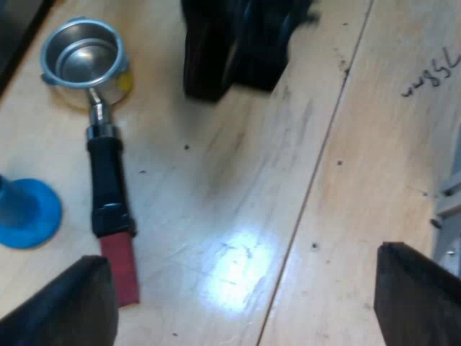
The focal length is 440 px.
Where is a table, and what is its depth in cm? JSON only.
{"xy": [238, 216], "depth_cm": 32.8}
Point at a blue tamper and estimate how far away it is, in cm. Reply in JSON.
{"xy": [29, 213], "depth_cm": 29.0}
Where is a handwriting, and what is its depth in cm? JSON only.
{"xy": [432, 72], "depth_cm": 37.4}
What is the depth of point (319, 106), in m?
0.358
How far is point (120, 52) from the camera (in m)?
0.312
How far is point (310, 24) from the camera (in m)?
0.380
